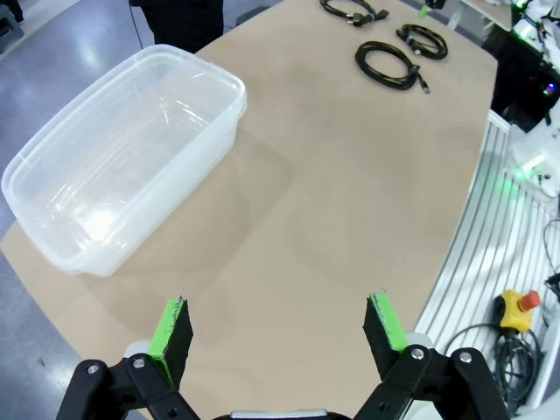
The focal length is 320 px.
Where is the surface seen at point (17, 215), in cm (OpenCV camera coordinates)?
(-30.9, 0.0, 28.3)

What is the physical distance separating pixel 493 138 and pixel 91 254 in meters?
1.02

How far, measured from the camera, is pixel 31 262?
377mm

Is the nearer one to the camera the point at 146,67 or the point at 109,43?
the point at 146,67

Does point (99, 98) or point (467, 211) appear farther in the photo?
point (467, 211)

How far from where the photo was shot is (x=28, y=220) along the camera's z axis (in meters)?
0.30

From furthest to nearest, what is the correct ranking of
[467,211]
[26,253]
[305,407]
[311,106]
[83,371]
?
[467,211], [311,106], [26,253], [305,407], [83,371]

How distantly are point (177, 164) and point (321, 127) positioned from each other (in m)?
0.28

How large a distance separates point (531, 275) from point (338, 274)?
59.5 centimetres

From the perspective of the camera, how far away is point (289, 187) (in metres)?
0.47

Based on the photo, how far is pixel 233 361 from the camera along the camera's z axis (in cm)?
36.3

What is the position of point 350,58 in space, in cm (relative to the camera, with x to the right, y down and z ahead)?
(15.4, -34.2, 62.1)

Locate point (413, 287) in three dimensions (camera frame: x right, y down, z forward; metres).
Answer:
(0.194, 0.105, 0.425)

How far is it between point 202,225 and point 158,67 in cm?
26.9

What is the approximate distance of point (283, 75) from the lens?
57.3 centimetres

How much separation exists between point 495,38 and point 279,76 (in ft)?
5.70

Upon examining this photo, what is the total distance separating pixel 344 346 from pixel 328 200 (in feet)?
0.69

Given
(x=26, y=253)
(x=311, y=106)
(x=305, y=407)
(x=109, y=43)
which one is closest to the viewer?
(x=305, y=407)

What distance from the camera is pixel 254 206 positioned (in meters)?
0.45

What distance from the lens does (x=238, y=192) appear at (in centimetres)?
45.9

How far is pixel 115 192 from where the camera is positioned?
428 millimetres

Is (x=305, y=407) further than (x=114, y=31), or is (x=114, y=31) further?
(x=114, y=31)

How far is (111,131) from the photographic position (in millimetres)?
457
